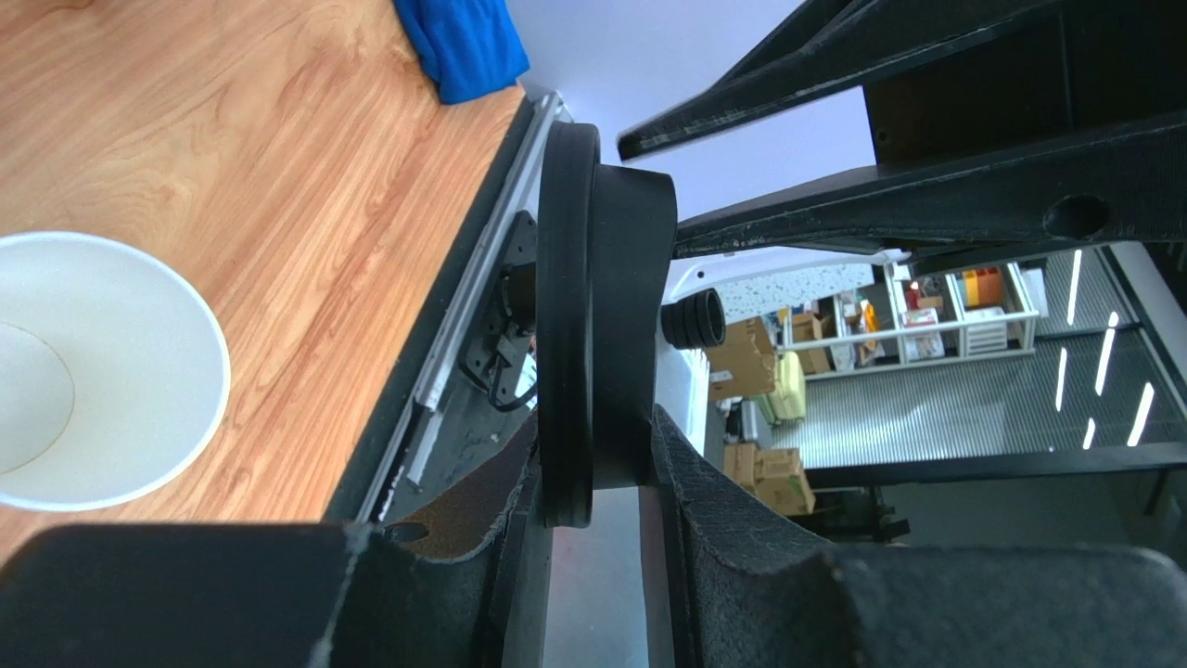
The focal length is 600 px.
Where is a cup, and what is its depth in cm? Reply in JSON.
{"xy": [113, 344], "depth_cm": 24.2}
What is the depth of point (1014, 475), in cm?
375.5
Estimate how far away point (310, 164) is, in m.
0.390
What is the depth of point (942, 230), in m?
0.118
